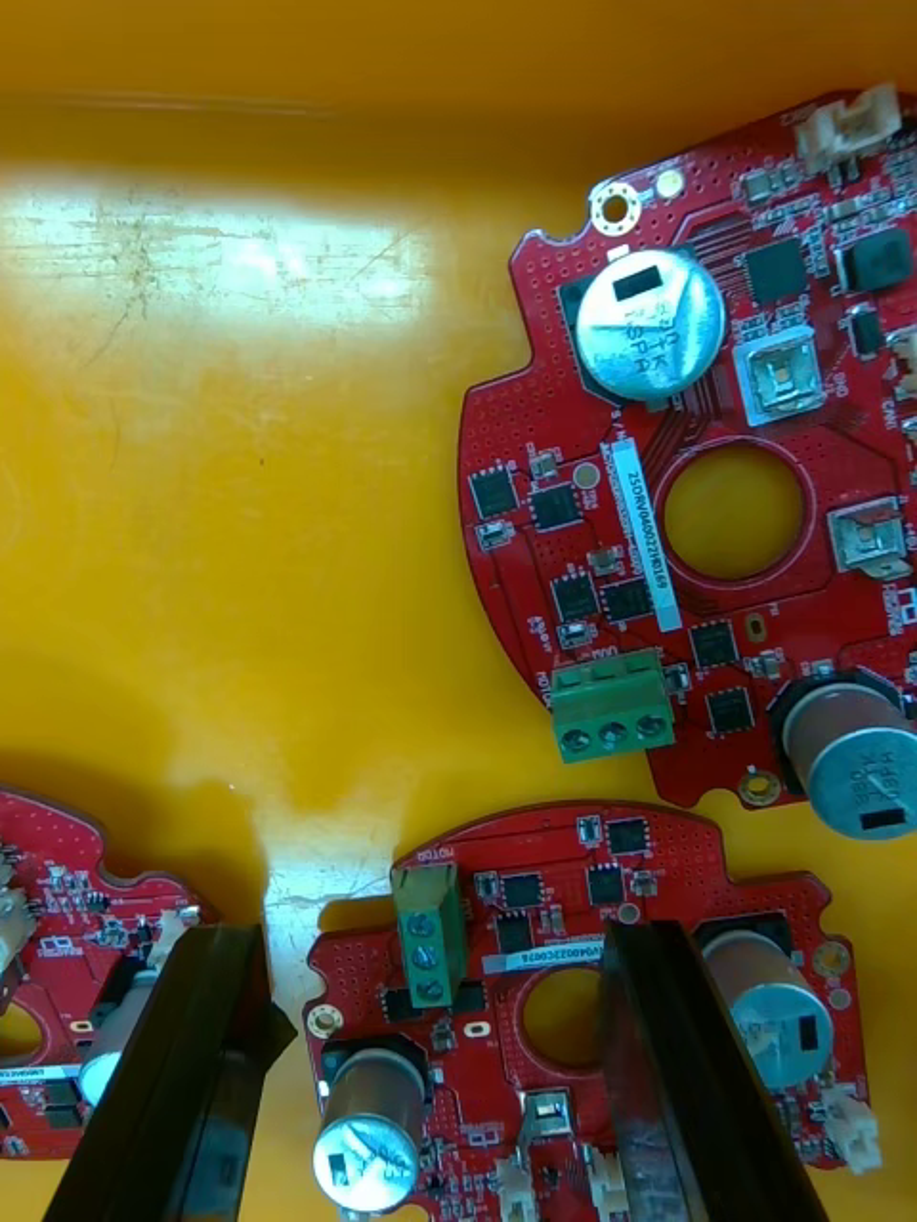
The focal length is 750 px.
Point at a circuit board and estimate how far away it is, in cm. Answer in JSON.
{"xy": [562, 503], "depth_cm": 10.5}
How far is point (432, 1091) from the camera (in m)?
0.13
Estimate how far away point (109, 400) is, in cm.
10.8
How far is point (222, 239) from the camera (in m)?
0.10
